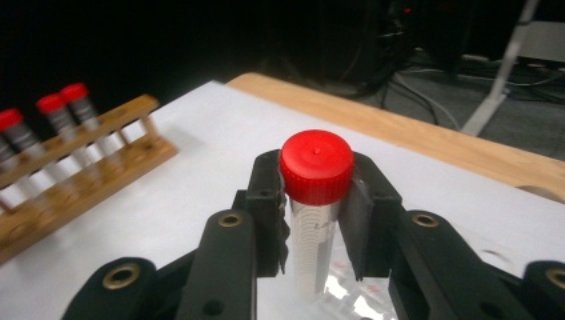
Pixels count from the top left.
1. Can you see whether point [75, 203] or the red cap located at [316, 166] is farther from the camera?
Point [75, 203].
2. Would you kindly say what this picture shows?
It shows a gripper with its jaws around a capped tube over a table, with a rack of similar tubes nearby.
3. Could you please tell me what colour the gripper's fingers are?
Mostly black
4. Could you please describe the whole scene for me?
A black two-fingered gripper is around a clear tube with a red cap, above a white surface with a wooden edge. To the left, a wooden rack holds more red-capped tubes. The background is dark, with some cables on the floor.
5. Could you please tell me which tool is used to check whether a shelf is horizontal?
A spirit level
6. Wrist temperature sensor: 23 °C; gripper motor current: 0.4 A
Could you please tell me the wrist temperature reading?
The wrist temperature is 23 °C.
